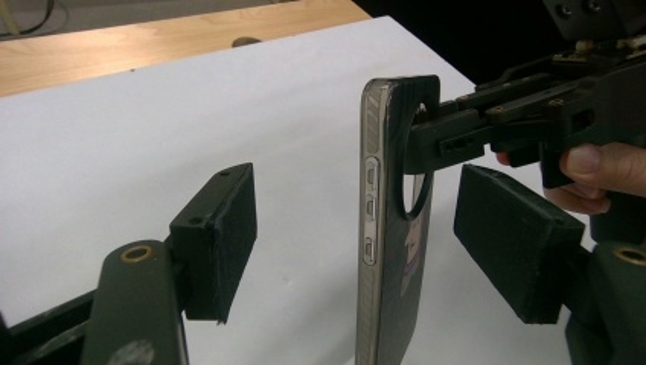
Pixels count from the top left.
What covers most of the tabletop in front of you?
A white sheet

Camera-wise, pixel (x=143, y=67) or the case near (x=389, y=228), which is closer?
the case near (x=389, y=228)

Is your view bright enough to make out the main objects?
Yes, though a bit dim and grainy

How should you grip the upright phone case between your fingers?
Gently, by its two flat sides

